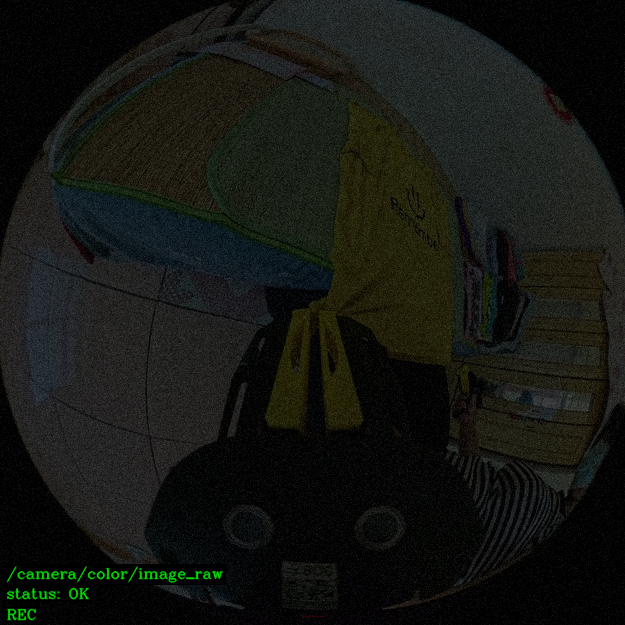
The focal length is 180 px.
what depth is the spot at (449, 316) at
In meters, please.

0.615

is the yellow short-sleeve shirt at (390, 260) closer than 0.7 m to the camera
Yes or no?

Yes

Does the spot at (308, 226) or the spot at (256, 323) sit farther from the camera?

spot at (256, 323)

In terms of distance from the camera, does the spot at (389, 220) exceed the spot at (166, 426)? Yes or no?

No

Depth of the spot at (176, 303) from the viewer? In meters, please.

0.633

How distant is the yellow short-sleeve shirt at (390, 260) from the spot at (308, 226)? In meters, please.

0.233

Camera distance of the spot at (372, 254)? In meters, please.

0.361

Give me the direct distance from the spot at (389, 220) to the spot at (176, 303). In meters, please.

0.828

